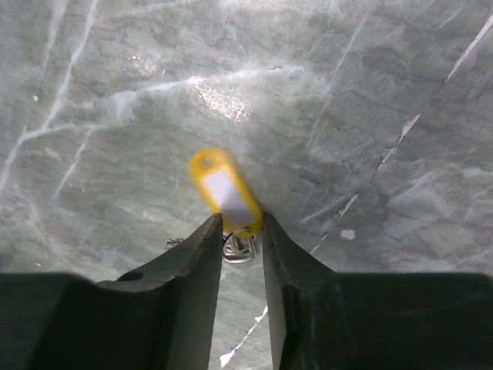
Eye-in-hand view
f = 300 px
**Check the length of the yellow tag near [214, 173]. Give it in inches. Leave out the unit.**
1.9

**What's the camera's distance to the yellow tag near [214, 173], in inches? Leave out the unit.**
5.6

